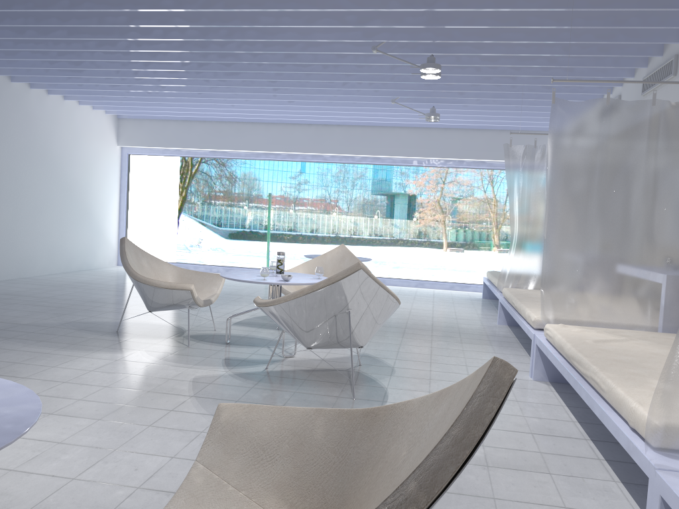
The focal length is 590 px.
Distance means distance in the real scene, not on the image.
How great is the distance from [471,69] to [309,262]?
2429 millimetres

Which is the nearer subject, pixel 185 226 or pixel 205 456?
pixel 205 456

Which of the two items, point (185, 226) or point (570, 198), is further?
point (185, 226)

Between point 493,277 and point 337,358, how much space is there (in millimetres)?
3606

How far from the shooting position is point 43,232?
26.4ft

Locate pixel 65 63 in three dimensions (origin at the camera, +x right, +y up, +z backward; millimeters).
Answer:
(-2967, 2070, -6363)

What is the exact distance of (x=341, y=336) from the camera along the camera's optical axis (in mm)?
3476

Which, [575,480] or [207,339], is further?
[207,339]

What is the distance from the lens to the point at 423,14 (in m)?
4.36

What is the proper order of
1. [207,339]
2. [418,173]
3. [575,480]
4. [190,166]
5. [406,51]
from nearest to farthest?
[575,480], [207,339], [406,51], [418,173], [190,166]

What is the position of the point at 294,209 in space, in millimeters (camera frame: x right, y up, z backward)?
(-858, 845, -11107)

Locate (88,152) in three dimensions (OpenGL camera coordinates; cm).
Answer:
(-382, 156, -894)

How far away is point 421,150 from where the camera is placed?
351 inches

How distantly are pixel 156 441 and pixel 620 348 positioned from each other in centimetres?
233

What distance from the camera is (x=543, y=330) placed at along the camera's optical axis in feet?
13.4

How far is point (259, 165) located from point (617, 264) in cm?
827

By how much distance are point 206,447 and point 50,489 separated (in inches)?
35.3

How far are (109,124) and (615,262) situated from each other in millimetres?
8148

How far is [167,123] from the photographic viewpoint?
956 centimetres

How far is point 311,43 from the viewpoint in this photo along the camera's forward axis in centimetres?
521

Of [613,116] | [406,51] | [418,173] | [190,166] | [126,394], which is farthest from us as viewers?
[190,166]

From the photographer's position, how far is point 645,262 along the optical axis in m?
3.81

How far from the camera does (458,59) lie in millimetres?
5352
